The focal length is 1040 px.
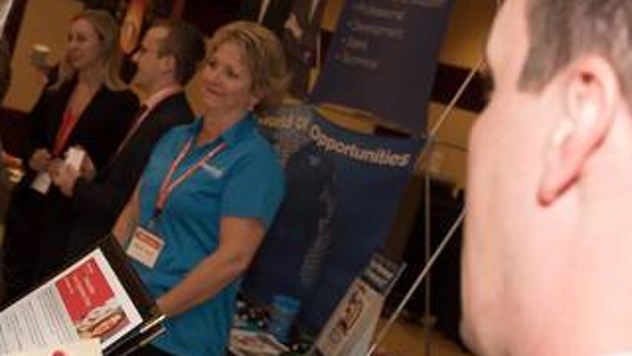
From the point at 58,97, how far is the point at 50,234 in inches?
35.8

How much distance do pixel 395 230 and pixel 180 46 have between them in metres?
6.90

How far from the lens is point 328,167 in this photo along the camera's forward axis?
4.13 metres

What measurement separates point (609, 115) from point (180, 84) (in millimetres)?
3883

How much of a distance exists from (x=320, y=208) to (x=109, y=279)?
251 cm

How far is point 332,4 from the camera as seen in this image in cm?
1024

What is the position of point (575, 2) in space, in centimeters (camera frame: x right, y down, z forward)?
(18, -12, 75)

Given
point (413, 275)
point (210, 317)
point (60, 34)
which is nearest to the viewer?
point (210, 317)

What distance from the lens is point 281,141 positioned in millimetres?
4496

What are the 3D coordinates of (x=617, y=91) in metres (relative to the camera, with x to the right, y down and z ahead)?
(0.20, -0.06, 0.71)

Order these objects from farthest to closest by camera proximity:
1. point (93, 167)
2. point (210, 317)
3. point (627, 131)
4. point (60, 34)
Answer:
point (60, 34) > point (93, 167) > point (210, 317) > point (627, 131)

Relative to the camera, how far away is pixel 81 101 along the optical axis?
5233mm

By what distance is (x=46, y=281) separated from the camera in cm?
172

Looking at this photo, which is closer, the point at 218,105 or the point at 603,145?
the point at 603,145

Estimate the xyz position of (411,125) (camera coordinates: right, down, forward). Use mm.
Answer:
(346, -190, 3788)

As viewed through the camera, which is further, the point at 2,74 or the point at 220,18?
the point at 220,18

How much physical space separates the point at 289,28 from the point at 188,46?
78 centimetres

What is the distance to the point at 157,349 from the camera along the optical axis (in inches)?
136

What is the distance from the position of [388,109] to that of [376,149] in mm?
162

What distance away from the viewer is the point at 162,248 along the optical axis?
3.52m

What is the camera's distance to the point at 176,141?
3.79 m

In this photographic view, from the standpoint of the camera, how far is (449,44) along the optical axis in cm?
1175

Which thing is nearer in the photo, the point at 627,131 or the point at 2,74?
the point at 627,131
